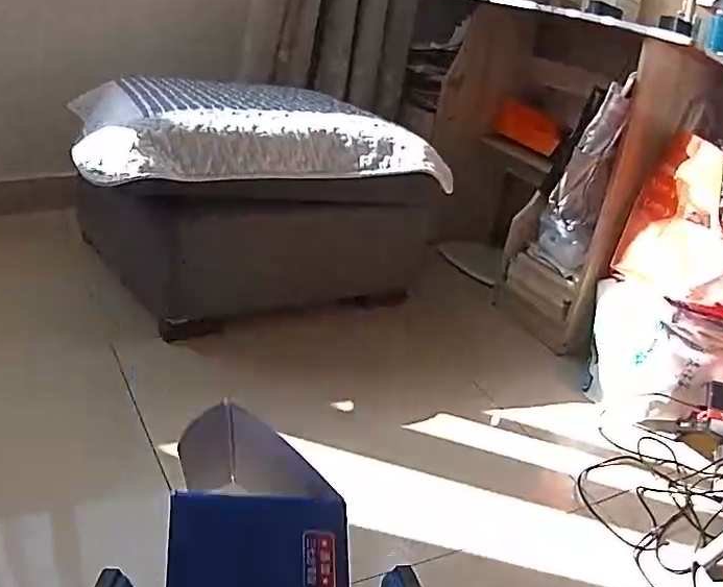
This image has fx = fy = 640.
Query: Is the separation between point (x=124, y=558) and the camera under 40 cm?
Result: No.
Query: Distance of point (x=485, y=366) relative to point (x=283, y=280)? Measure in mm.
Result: About 411 mm.
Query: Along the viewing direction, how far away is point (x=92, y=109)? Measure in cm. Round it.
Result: About 118 cm.
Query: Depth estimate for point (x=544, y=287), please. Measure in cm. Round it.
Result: About 136 cm.
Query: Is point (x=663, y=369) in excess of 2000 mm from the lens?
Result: No.
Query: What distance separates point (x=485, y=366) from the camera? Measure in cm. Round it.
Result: About 121 cm.
